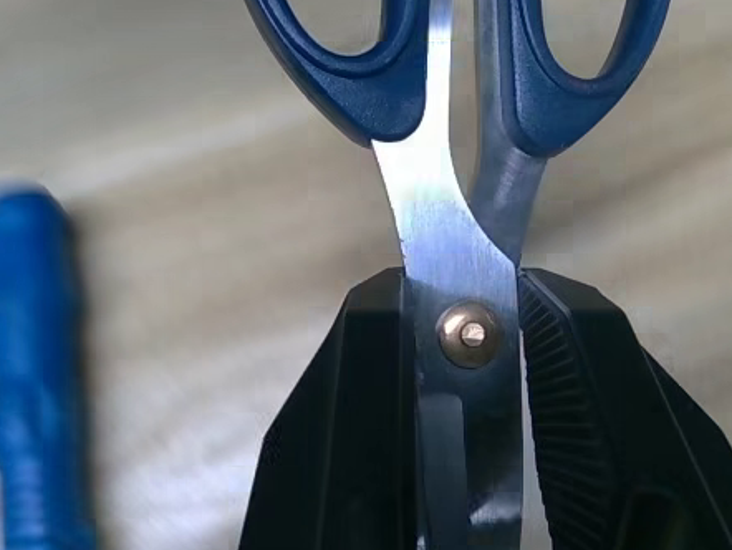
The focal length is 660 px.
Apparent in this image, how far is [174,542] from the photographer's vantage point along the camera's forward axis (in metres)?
0.144

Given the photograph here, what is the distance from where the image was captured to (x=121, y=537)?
145 mm

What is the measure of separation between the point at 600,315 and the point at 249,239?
0.108 metres

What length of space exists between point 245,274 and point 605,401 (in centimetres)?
11.2

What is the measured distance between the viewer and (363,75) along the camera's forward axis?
0.092 m

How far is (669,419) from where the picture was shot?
0.215 feet

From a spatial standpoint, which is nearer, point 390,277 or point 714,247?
point 390,277

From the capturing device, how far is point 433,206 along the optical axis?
0.095m

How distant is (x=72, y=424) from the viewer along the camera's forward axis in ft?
0.484

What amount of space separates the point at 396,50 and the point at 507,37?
0.017 meters

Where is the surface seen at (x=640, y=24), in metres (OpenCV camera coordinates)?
(0.044, -0.040, 0.099)

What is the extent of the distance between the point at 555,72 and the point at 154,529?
0.402 feet

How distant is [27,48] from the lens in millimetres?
192

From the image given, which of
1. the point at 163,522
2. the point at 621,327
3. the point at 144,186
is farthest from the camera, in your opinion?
the point at 144,186

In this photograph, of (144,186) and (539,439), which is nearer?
(539,439)

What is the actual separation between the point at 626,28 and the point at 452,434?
0.069m

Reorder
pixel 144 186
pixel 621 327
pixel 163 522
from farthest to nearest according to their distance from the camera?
pixel 144 186 > pixel 163 522 > pixel 621 327

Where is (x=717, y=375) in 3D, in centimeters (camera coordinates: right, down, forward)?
(8.3, 2.4, 15.1)

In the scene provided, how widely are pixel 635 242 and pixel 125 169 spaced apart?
0.441 feet

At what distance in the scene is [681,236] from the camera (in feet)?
0.533

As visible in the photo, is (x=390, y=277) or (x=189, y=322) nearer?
(x=390, y=277)

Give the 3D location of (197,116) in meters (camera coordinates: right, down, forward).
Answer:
(-0.046, -0.044, 0.181)

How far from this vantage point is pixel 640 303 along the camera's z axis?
0.157 metres
